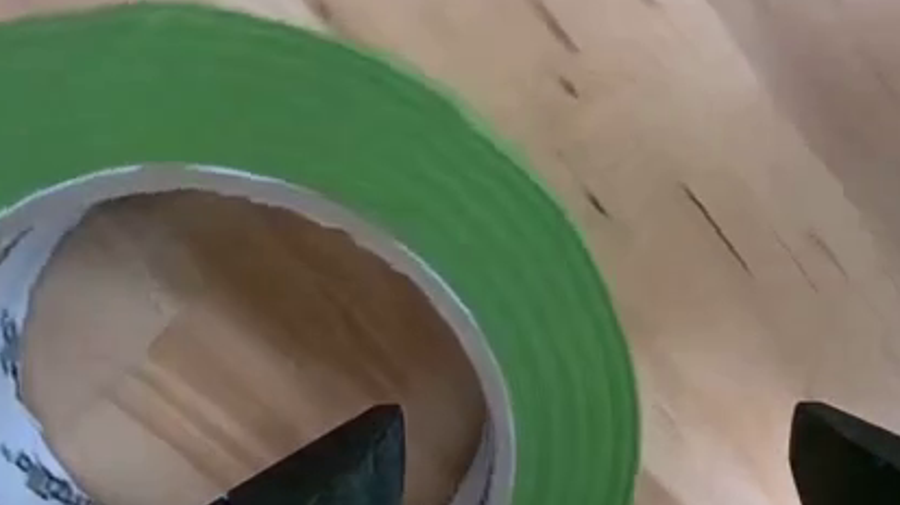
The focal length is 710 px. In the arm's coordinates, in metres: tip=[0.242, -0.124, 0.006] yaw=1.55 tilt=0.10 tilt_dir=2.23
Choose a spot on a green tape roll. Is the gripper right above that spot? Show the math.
Green tape roll: pixel (42, 101)
Going straight down, the gripper lands at: (601, 408)
Offset right in the image: about -0.076 m
Offset up in the image: about 0.049 m
Image right, in the arm's axes = (cos(yaw), sin(yaw)) = (cos(1.55), sin(1.55)) = (0.021, 1.000)
Image up, in the arm's axes = (-sin(yaw), cos(yaw)) = (-1.000, 0.021)
Move = offset right * image right + offset up * image up = -0.076 * (0.021, 1.000) + 0.049 * (-1.000, 0.021) = (-0.051, -0.075) m
New position = tip + move = (0.242, -0.124) + (-0.051, -0.075) = (0.191, -0.199) m
Distance to move = sqrt((-0.051)^2 + (-0.075)^2) = 0.091 m
Lined up (within 0.02 m)? 0.091 >= 0.02, so no
